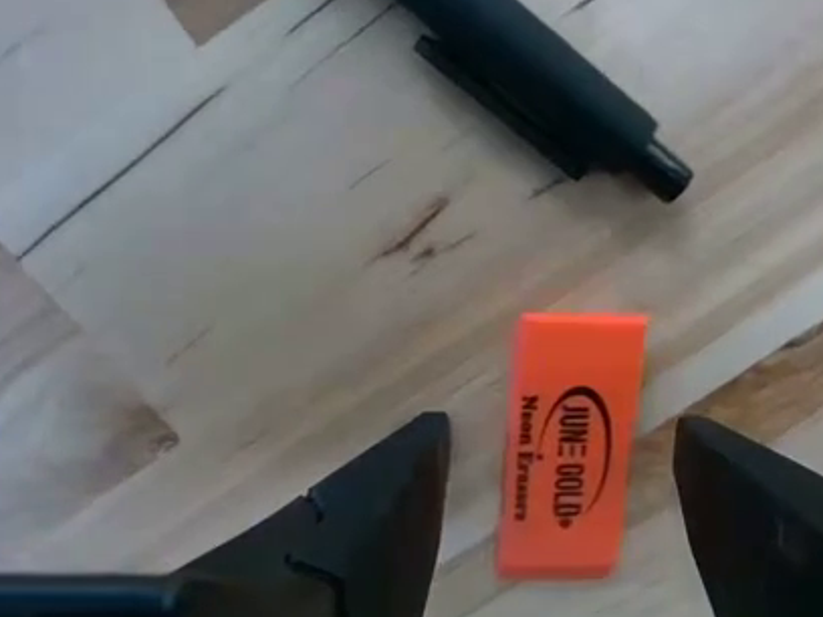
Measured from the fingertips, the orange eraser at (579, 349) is 2.1cm away.
